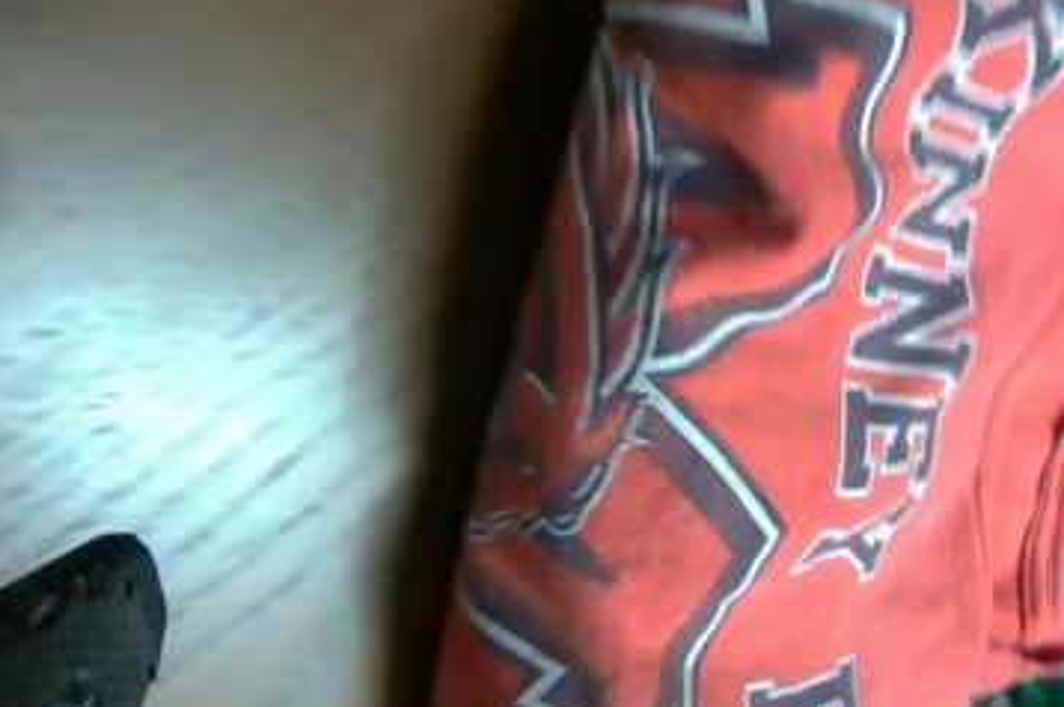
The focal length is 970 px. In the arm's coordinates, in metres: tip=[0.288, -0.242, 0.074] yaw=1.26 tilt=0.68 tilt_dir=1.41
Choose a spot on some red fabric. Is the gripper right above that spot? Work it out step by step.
Red fabric: pixel (940, 84)
Spot straight below the gripper: (287, 300)
Offset right in the picture ≈ 0.100 m
Offset up in the picture ≈ 0.031 m
Picture right, in the arm's axes = (cos(yaw), sin(yaw)) = (cos(1.26), sin(1.26)) = (0.306, 0.952)
Picture up, in the arm's axes = (-sin(yaw), cos(yaw)) = (-0.952, 0.306)
Move = offset right × picture right + offset up × picture up = 0.100 × (0.306, 0.952) + 0.031 × (-0.952, 0.306) = (0.001, 0.105) m
New position = tip + move = (0.288, -0.242) + (0.001, 0.105) = (0.289, -0.137) m
Length of the move = √(0.001² + 0.105²) = 0.105 m
Lined up (within 0.02 m)? 0.105 ≥ 0.02, so no
